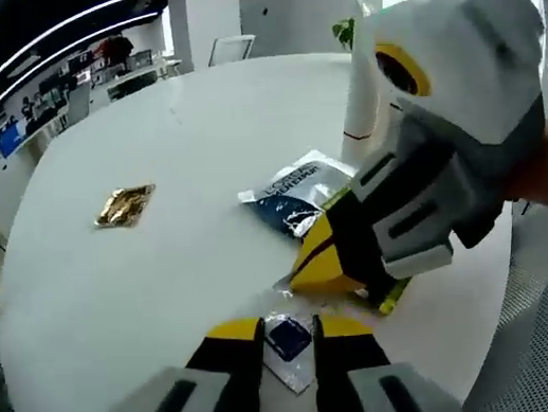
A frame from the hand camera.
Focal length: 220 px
How far from the camera would you say point column 186, row 53 is (cm)? Reply in plain English.
=> Point column 186, row 53 lies at roughly 212.0 cm from the camera.
Tell me how far into the scene point column 308, row 321 sits, measured from the camera. Measure in cm. Reply in plain English.
=> The camera depth at point column 308, row 321 is 12.7 cm.
Tell me if point column 347, row 287 is farther away than point column 142, row 58.
=> no
